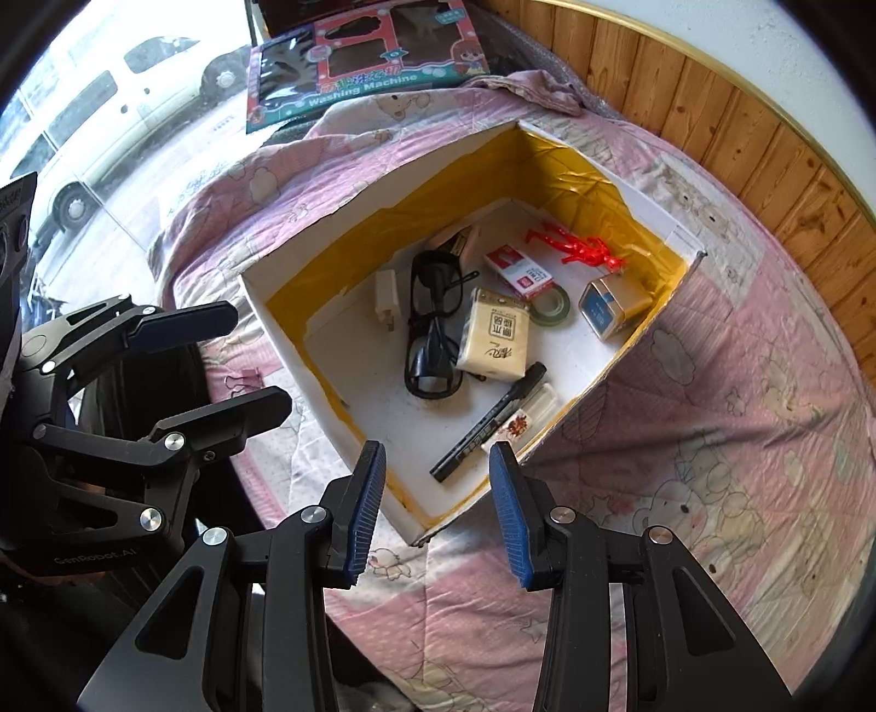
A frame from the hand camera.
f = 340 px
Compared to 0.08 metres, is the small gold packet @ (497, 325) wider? no
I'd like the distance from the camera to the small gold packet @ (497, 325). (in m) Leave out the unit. 0.279
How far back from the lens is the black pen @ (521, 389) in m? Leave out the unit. 0.287
